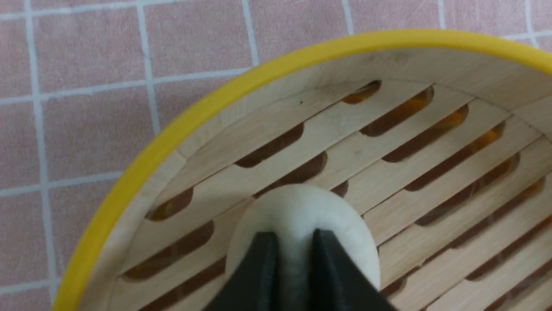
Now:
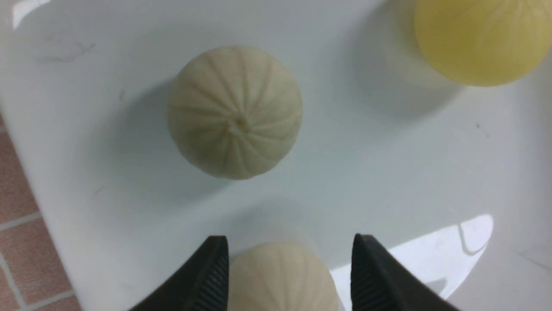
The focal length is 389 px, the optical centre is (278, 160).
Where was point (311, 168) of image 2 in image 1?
out of view
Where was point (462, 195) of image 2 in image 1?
out of view
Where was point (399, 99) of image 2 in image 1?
out of view
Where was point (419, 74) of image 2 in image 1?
out of view
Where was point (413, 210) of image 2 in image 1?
out of view
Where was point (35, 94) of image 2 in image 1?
out of view
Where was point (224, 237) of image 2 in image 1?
on the gripper
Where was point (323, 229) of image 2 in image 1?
out of view
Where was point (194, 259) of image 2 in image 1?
on the gripper
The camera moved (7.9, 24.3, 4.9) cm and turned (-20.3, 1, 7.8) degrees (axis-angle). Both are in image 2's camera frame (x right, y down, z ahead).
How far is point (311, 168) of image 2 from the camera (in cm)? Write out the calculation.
Match in image 1: out of view, so can't triangulate
Depth by eye ≈ 17.8 cm
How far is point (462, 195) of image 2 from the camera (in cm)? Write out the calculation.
Match in image 1: out of view, so can't triangulate
Depth by eye ≈ 19.1 cm
